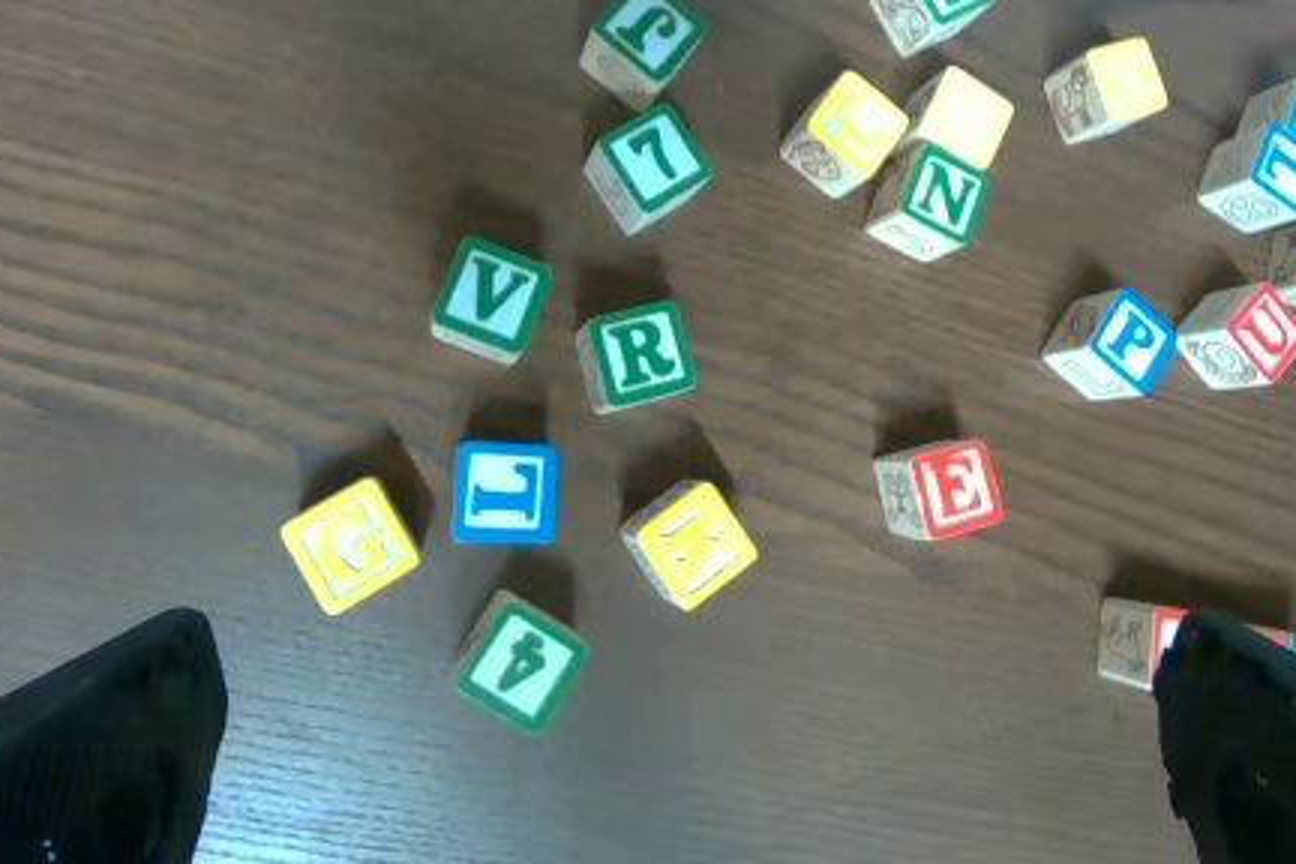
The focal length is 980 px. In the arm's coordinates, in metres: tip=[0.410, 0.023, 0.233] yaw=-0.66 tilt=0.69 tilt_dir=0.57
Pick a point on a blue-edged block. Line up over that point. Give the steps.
Blue-edged block: pixel (505, 472)
Going straight down, the gripper lands at: (484, 553)
Gap right in the picture ≈ 0.003 m
Gap up in the picture ≈ 0.027 m
Picture right, in the arm's axes = (cos(yaw), sin(yaw)) = (cos(-0.66), sin(-0.66)) = (0.790, -0.613)
Picture up, in the arm's axes = (-sin(yaw), cos(yaw)) = (0.613, 0.790)
Move = gap right × picture right + gap up × picture up = 0.003 × (0.790, -0.613) + 0.027 × (0.613, 0.790) = (0.019, 0.019) m
Target = tip + move = (0.410, 0.023) + (0.019, 0.019) = (0.429, 0.042) m
Length of the move = √(0.019² + 0.019²) = 0.027 m
Lined up to begin with (within 0.02 m)? 0.027 ≥ 0.02, so no
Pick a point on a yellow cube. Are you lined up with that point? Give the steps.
Yellow cube: pixel (685, 538)
Going straight down, the gripper lands at: (484, 553)
Gap right in the picture ≈ 0.060 m
Gap up in the picture ≈ 0.006 m
Picture right, in the arm's axes = (cos(yaw), sin(yaw)) = (cos(-0.66), sin(-0.66)) = (0.790, -0.613)
Picture up, in the arm's axes = (-sin(yaw), cos(yaw)) = (0.613, 0.790)
Move = gap right × picture right + gap up × picture up = 0.060 × (0.790, -0.613) + 0.006 × (0.613, 0.790) = (0.051, -0.032) m
Target = tip + move = (0.410, 0.023) + (0.051, -0.032) = (0.461, -0.009) m
Length of the move = √(0.051² + (-0.032)²) = 0.060 m
Lined up (within 0.02 m)? 0.060 ≥ 0.02, so no
